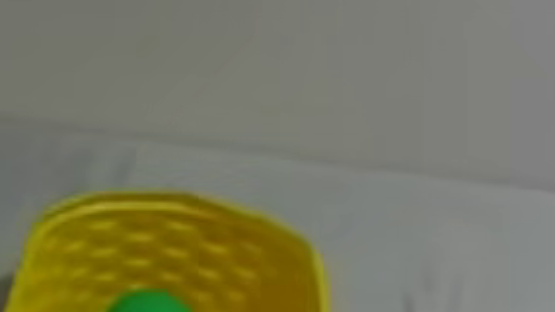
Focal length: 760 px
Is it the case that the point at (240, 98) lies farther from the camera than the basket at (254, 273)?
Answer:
Yes.
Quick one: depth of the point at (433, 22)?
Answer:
26.4 inches.
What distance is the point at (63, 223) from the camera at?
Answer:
18.6 inches.
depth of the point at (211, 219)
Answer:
20.0 inches.
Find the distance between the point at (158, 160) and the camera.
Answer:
28.1 inches.
